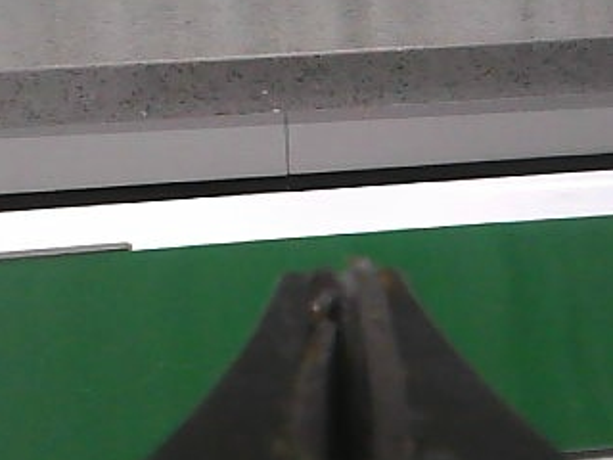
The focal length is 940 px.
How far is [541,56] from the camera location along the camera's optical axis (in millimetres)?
592

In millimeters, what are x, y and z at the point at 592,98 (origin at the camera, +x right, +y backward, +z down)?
(189, -610, -86)

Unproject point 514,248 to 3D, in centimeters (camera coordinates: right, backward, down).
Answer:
(9.1, -41.1, 0.8)

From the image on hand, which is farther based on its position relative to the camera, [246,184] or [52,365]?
[246,184]

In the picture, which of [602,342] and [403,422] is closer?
[403,422]

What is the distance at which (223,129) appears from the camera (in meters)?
0.616

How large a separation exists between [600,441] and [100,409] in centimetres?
16.4

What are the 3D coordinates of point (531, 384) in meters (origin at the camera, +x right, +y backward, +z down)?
(0.077, -0.328, 0.052)

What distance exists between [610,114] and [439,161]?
119 millimetres

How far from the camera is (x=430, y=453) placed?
0.079 meters

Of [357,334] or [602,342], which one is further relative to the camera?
[602,342]

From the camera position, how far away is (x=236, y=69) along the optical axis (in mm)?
589

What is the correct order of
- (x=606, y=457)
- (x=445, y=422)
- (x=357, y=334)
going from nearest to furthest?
(x=445, y=422)
(x=357, y=334)
(x=606, y=457)

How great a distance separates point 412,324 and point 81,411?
0.817 ft

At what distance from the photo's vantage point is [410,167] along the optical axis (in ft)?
2.101

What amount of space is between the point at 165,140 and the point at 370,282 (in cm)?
52.0

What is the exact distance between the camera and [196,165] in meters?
0.630

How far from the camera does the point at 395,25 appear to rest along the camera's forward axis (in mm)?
631

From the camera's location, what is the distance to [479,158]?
0.639 m

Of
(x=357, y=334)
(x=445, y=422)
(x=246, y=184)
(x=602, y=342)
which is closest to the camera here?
(x=445, y=422)

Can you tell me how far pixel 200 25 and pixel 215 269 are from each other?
29.5 centimetres

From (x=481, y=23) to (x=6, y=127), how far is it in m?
0.320

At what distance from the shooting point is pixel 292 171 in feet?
2.091
